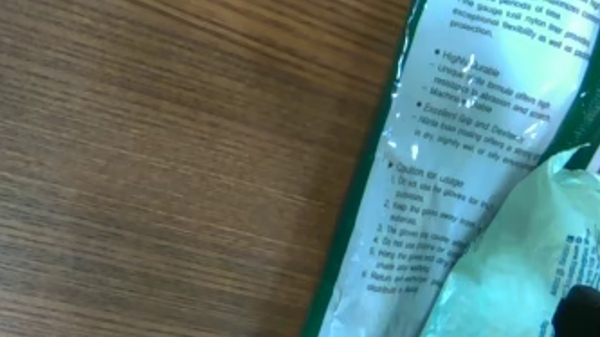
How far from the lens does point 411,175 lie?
0.560 feet

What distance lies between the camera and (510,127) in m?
0.173

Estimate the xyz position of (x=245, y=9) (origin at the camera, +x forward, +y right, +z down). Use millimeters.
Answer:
(159, -15, -44)

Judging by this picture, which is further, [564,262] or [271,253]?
[271,253]

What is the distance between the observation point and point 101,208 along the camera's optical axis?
0.165 metres

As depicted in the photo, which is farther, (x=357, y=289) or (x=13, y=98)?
(x=357, y=289)

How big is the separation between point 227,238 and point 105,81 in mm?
59

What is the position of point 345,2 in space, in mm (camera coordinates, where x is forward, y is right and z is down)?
(165, 13, -47)

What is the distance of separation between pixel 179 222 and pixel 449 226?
0.264 ft

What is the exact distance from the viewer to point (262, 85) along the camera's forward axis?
16.6 cm

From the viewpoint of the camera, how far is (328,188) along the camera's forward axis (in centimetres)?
18.0

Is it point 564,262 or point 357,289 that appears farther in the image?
point 357,289

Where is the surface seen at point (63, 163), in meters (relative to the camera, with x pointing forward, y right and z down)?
(0.158, -0.066, -0.001)

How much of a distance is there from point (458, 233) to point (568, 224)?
1.55 inches

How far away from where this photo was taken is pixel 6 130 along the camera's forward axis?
152 mm

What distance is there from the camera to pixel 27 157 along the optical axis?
0.155m

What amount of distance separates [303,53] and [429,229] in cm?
6.4

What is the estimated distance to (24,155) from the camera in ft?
0.508

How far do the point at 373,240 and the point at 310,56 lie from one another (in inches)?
2.16

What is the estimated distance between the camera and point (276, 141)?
0.172 m
